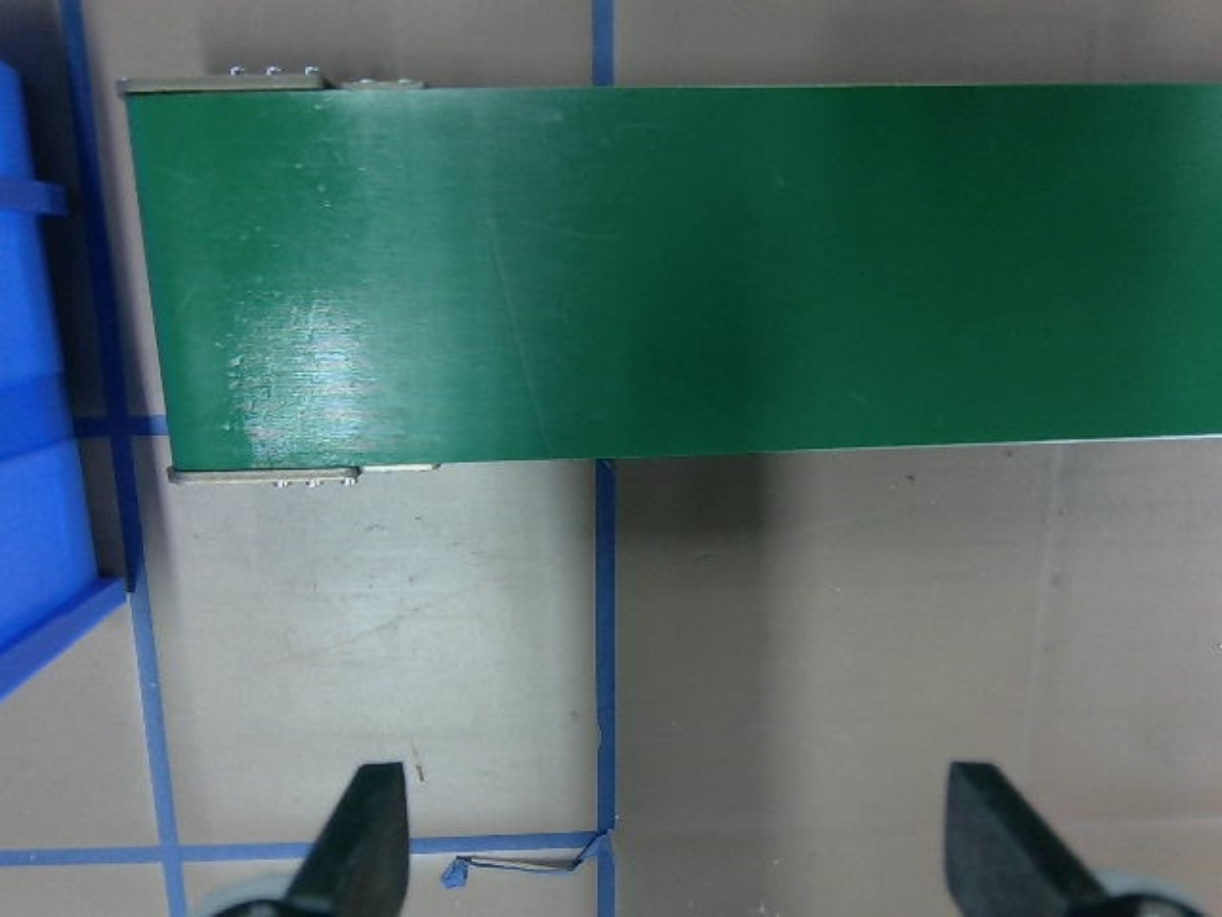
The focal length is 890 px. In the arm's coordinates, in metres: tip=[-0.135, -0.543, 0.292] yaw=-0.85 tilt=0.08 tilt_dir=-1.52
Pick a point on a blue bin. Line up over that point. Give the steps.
Blue bin: at (52, 593)
Where the gripper would land: (609, 481)
Error right in the picture ≈ -0.259 m
Error up in the picture ≈ -0.036 m
Picture right, in the arm's axes = (cos(yaw), sin(yaw)) = (cos(-0.85), sin(-0.85)) = (0.660, -0.751)
Picture up, in the arm's axes = (-sin(yaw), cos(yaw)) = (0.751, 0.660)
Move = error right × picture right + error up × picture up = -0.259 × (0.660, -0.751) + (-0.036) × (0.751, 0.660) = (-0.198, 0.171) m
Goal = tip + move = (-0.135, -0.543) + (-0.198, 0.171) = (-0.333, -0.372) m
Distance to move = √((-0.198)² + 0.171²) = 0.262 m
Lined up to begin with (within 0.02 m)? 0.262 ≥ 0.02, so no
